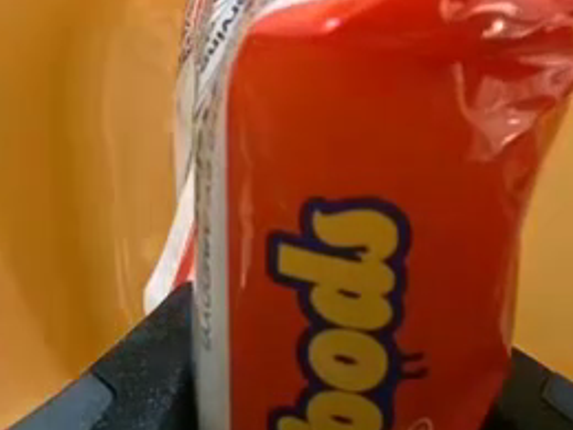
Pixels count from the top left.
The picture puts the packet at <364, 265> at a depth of 6.1cm.
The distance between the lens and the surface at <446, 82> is 5.6cm.
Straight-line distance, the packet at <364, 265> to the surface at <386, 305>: 0.4cm.
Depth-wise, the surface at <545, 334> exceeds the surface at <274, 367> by 14.3cm.
